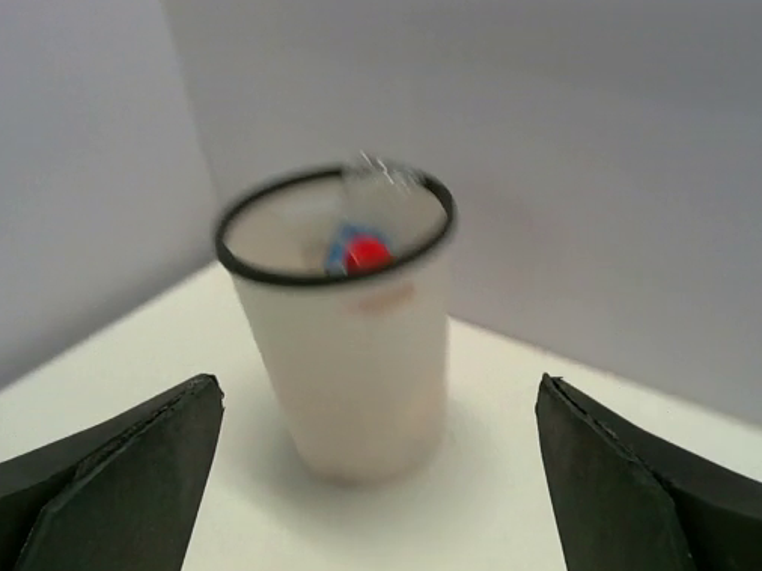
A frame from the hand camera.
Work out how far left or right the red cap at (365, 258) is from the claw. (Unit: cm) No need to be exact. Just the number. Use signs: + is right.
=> -2
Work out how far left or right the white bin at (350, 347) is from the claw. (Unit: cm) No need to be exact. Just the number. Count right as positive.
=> -4
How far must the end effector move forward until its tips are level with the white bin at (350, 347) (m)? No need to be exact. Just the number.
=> 0.19
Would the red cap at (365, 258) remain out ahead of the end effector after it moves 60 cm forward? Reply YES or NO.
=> NO
